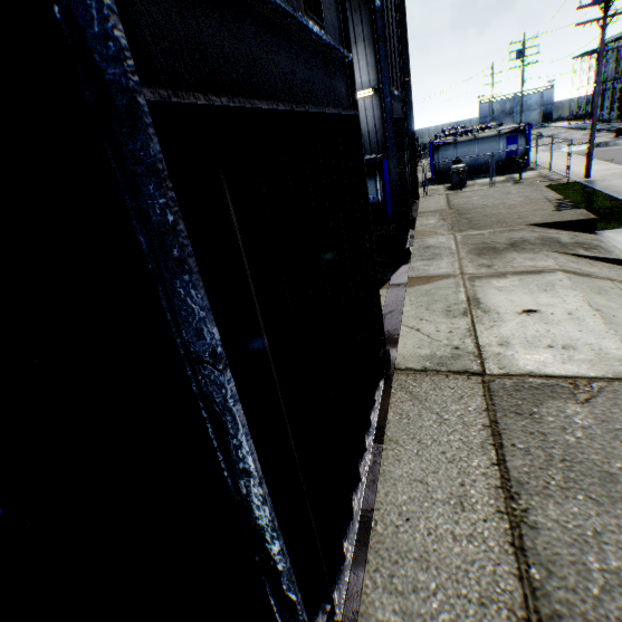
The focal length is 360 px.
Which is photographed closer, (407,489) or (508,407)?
(407,489)

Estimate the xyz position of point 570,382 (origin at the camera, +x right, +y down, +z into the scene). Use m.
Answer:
(3.98, 1.09, 5.73)

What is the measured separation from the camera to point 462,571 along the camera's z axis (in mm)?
3705

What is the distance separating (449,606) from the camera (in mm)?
3468

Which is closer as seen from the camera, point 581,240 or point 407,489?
point 407,489

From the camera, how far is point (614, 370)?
581 centimetres

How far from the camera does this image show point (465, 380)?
243 inches

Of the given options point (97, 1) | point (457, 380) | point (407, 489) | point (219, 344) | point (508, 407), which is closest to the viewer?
point (97, 1)

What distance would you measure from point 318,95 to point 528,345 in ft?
18.9

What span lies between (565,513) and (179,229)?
485 cm

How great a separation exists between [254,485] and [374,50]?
66.3 ft

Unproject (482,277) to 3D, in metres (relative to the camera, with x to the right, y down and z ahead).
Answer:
(4.57, -0.92, 9.68)

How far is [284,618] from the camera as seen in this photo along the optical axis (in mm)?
2648

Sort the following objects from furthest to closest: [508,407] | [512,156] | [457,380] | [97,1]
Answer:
1. [512,156]
2. [457,380]
3. [508,407]
4. [97,1]

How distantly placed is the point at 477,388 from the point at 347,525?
10.2ft

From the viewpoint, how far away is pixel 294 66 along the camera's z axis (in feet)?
9.53

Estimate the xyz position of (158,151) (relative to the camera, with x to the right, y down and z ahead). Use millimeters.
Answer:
(-582, -607, 1306)

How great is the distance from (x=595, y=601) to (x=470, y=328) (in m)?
4.81

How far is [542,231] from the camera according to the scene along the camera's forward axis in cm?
1239

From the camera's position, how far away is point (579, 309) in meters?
7.50

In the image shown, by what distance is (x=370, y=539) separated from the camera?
411cm

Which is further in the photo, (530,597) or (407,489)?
(407,489)

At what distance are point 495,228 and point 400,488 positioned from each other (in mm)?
11649
